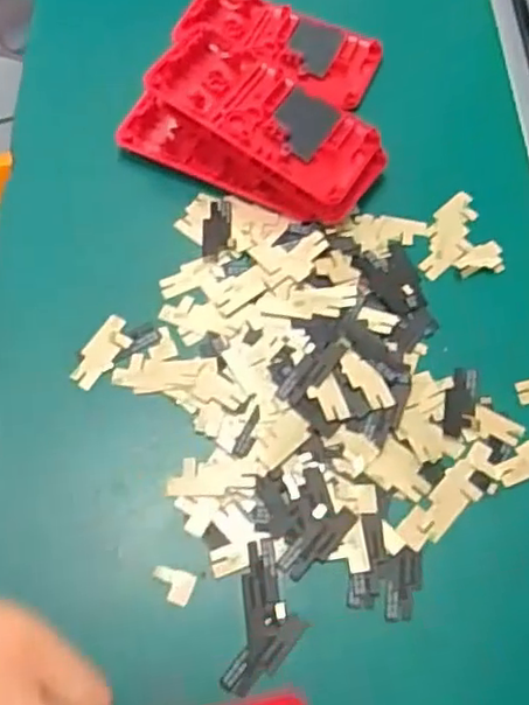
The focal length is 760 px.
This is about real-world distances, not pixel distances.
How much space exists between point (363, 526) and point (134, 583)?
102 mm

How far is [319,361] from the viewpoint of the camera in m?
0.371

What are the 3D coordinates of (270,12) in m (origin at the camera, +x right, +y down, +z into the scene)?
(0.004, -0.213, 0.474)

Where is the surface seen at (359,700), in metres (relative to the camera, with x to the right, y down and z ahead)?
(0.057, 0.209, 0.454)

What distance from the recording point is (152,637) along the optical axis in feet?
1.018

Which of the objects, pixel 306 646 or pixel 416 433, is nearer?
pixel 416 433

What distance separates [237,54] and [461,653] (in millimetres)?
372

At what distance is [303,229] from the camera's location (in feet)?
1.341

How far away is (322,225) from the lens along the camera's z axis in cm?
40.9

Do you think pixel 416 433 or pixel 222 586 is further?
pixel 416 433

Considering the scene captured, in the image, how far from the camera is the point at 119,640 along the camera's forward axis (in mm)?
308

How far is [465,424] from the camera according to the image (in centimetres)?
36.5

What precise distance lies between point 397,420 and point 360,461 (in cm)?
2.8

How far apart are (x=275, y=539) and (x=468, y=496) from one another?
9.3cm

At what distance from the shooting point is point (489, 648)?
0.450 m

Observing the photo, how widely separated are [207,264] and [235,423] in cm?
9.1

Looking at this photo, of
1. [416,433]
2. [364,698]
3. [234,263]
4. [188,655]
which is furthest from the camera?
[364,698]

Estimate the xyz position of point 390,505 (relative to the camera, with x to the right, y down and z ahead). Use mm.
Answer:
(57, 70, 343)

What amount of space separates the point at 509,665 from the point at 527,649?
0.014 m

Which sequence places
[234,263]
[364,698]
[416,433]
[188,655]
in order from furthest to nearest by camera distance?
1. [364,698]
2. [234,263]
3. [416,433]
4. [188,655]

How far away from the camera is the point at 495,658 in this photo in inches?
17.64

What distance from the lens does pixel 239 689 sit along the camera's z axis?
1.001 ft
